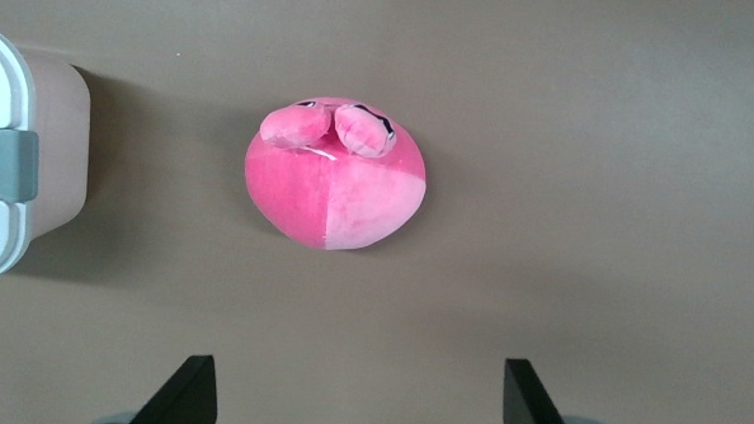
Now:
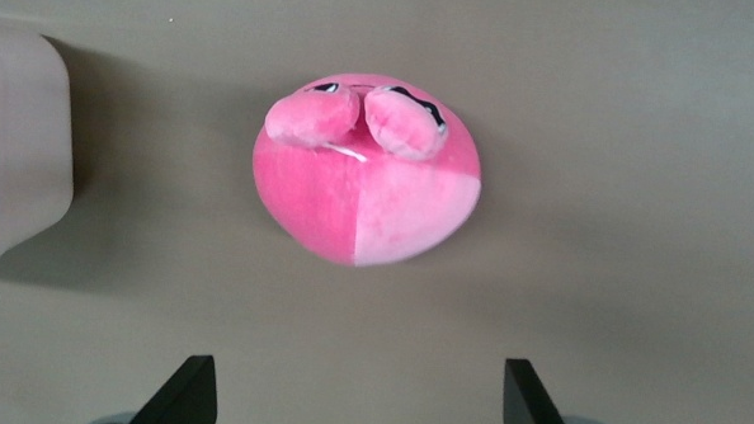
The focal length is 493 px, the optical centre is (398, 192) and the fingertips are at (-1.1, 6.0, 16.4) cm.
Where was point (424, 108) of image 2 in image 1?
[378, 120]
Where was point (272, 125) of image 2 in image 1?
[266, 129]
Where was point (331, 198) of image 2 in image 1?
[308, 189]
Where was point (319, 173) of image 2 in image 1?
[299, 170]
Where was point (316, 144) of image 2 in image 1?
[298, 146]
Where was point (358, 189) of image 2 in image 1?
[329, 181]
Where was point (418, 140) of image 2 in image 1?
[373, 141]
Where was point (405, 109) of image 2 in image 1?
[364, 120]
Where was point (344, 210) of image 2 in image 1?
[318, 198]
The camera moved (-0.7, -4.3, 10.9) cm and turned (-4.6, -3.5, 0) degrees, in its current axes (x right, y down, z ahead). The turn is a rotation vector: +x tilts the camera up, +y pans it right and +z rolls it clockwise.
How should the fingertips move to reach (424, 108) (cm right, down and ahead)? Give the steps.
In image 1: (378, 120)
Lens distortion: small
With the camera's turn undone = (378, 120) rotated by (4.6, 3.5, 0) degrees = (408, 79)
Parallax in y = 79 - 108 = -29 px
Pixels from centre = 79 - 192 = -113 px
Depth = (focal length × move down - pixels from centre × move ahead) / parallax = (493 × (-4.3) - (-113) × 10.9) / (-29) = (-2119.9 - (-1231.7)) / (-29) = -888.2 / (-29) = 30.6 cm
Right of the camera = (x - centre x) × depth / focal length = (424 - 398) × 30.6 / 493 = 1.6 cm
Down from the camera = (y - centre y) × depth / focal length = (108 - 192) × 30.6 / 493 = -5.2 cm
From the fingertips = (right, down, depth) - fingertips = (1.6, -5.2, 30.6) - (-1.1, 6.0, 16.4) = (2.7, -11.2, 14.2) cm
Would the fingertips close on that exact spot? no
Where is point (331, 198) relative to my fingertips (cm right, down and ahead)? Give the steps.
In image 1: (308, 189)
Lens distortion: small
With the camera's turn undone = (308, 189) rotated by (4.6, 3.5, 0) degrees = (339, 150)
Parallax in y = 150 - 198 = -48 px
Pixels from centre = 150 - 192 = -42 px
Depth = (focal length × move down - pixels from centre × move ahead) / parallax = (493 × (-4.3) - (-42) × 10.9) / (-48) = (-2119.9 - (-457.8)) / (-48) = -1662.1 / (-48) = 34.6 cm
Right of the camera = (x - centre x) × depth / focal length = (331 - 398) × 34.6 / 493 = -4.7 cm
Down from the camera = (y - centre y) × depth / focal length = (198 - 192) × 34.6 / 493 = 0.4 cm
From the fingertips = (right, down, depth) - fingertips = (-4.7, 0.4, 34.6) - (-1.1, 6.0, 16.4) = (-3.6, -5.6, 18.2) cm
Would the fingertips close on that exact spot? no
